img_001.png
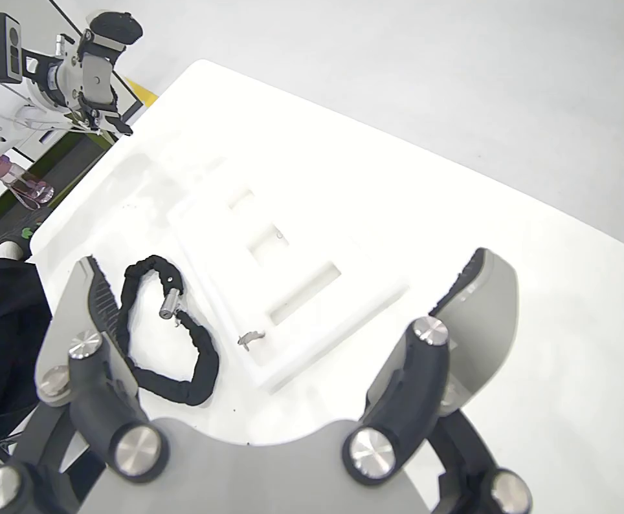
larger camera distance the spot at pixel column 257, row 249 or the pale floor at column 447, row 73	The pale floor at column 447, row 73.
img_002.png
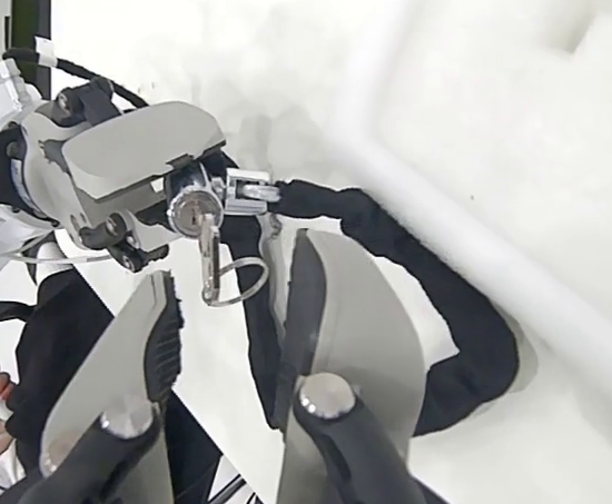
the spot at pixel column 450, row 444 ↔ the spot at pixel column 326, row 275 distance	19.2cm.
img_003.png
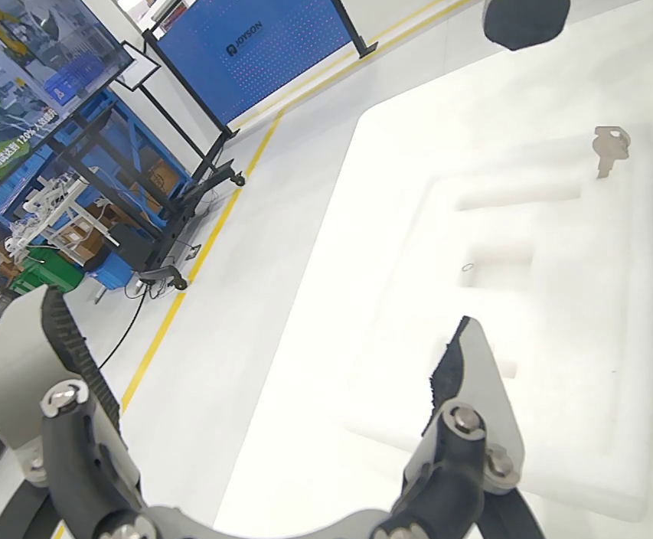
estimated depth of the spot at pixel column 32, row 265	333.5cm.
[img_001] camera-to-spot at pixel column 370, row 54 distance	146.3cm.
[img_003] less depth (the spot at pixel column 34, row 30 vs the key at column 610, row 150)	The key at column 610, row 150.
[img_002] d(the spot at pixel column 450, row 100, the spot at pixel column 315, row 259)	11.0cm.
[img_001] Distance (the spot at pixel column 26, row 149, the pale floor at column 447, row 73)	217.2cm.
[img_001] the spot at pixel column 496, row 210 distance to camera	36.9cm.
